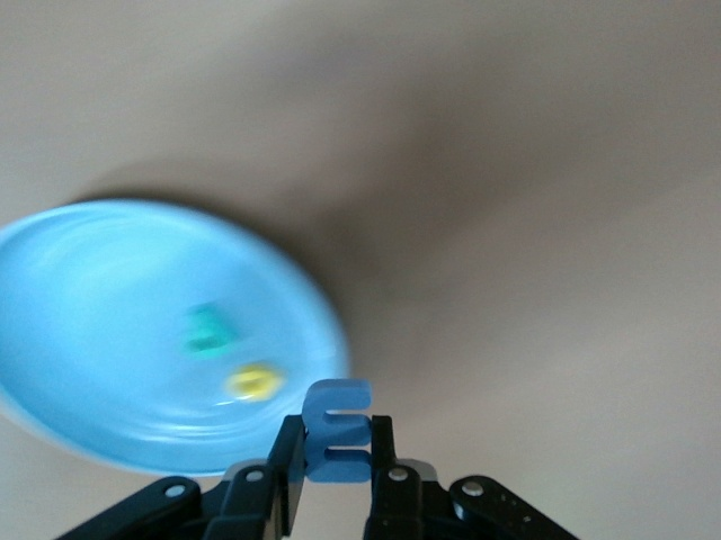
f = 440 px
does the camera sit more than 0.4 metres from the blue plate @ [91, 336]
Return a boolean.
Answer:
False
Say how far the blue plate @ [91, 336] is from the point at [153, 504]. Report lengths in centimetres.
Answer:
Close to 19 centimetres.
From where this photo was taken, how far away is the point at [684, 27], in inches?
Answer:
The depth is 7 inches.
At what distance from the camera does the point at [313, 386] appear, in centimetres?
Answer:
I'd say 15 centimetres.
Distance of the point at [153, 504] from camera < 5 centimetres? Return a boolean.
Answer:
False
